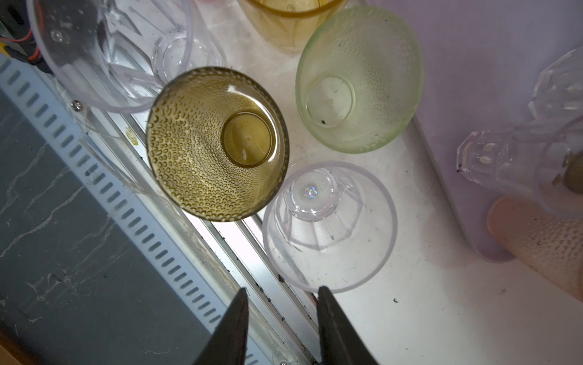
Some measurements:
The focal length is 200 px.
1. Depth of the spot at (398,281) from the viewer (centimetres)? Round it.
approximately 24 cm
2. Where along the depth axis is the spot at (263,128), counting from the camera (centimetres)? Round it.
approximately 20 cm
3. Where in the image do you see any tray, and how far from the camera (in centimetres)?
(505,79), 19 cm
